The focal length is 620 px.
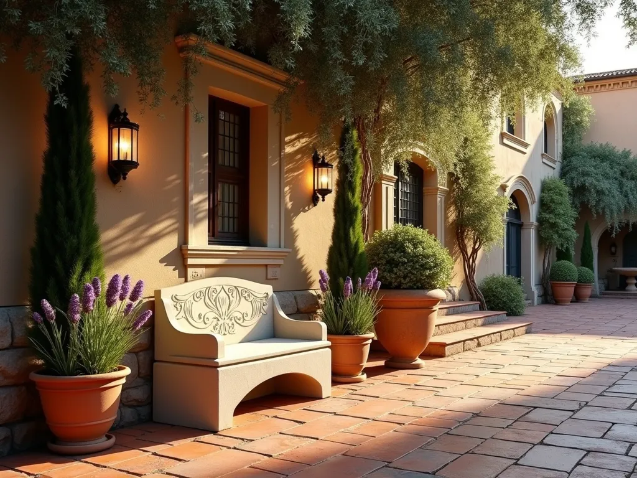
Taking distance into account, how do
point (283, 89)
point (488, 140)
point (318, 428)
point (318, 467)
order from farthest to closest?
point (488, 140), point (283, 89), point (318, 428), point (318, 467)

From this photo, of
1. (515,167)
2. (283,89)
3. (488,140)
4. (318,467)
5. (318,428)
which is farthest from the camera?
(515,167)

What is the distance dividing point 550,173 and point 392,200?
10.8m

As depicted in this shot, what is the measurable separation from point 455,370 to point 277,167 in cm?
312

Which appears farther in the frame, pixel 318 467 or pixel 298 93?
pixel 298 93

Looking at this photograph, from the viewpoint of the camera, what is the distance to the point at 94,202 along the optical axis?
14.6 feet

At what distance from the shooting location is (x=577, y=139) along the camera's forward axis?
19859 millimetres

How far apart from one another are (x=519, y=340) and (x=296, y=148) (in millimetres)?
5307

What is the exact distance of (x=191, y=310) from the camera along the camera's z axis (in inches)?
203

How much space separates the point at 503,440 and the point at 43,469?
9.95 ft

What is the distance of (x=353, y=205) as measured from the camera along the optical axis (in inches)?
279

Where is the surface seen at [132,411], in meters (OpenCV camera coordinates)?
(-1.47, 1.36, 4.88)

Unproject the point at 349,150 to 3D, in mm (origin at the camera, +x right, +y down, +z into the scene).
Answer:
(360, -1016, 7078)

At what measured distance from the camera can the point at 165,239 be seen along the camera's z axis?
5.35 m

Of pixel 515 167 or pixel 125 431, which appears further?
pixel 515 167

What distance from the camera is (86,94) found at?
4363 mm

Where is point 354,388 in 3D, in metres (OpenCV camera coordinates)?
(0.36, 1.50, 6.21)

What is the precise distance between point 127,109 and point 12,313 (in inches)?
72.8

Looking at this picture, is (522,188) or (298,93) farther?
(522,188)

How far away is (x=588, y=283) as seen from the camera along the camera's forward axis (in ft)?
59.2

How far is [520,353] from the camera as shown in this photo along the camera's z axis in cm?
856

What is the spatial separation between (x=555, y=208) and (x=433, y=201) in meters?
7.33

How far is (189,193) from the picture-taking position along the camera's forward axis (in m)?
5.55
